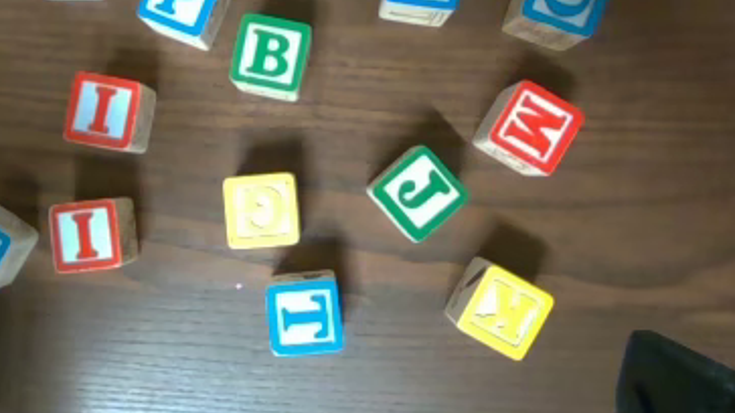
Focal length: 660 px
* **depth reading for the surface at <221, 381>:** 31 cm.
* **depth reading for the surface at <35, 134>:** 30 cm.
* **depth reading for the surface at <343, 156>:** 31 cm.
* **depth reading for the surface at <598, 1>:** 28 cm.
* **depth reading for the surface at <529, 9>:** 28 cm.
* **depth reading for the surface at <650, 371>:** 9 cm.
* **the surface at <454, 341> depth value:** 31 cm.
